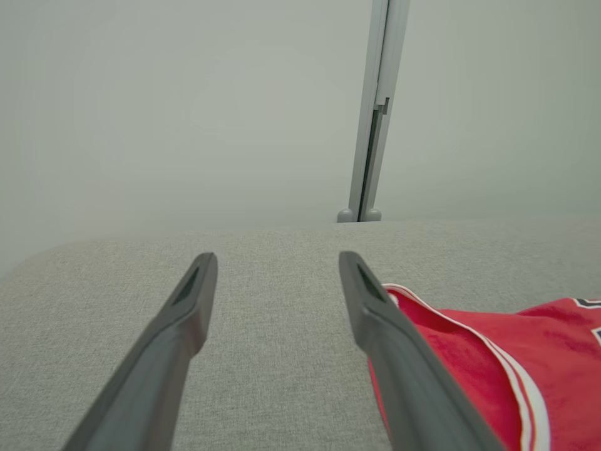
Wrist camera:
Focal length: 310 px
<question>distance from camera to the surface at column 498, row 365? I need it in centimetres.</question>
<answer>Estimated at 20.1 cm.</answer>
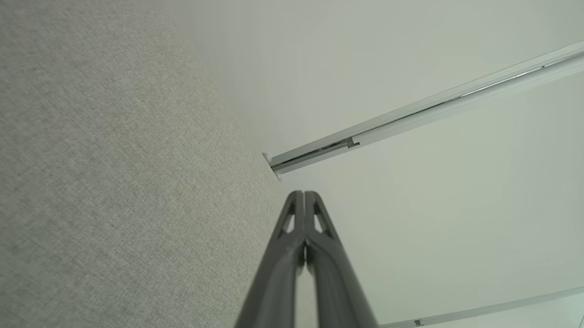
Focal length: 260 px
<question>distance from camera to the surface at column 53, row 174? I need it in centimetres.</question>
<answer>Estimated at 14.8 cm.</answer>
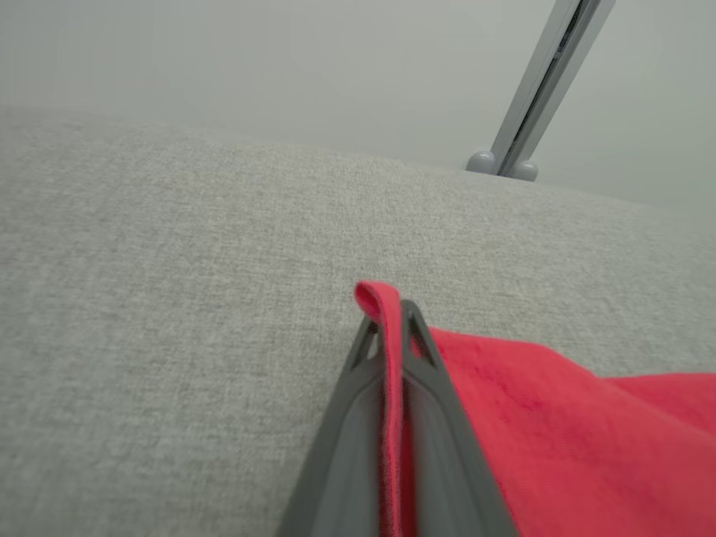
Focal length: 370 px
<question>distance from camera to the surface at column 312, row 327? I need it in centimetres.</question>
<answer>Estimated at 11.6 cm.</answer>
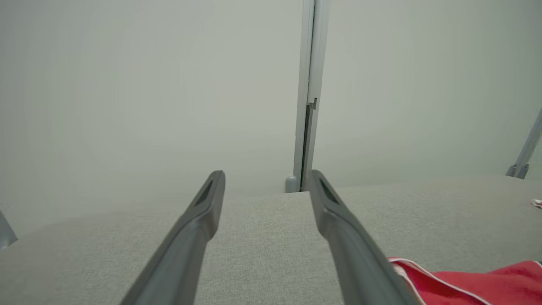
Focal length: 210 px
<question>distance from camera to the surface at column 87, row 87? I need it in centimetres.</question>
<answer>Estimated at 53.3 cm.</answer>
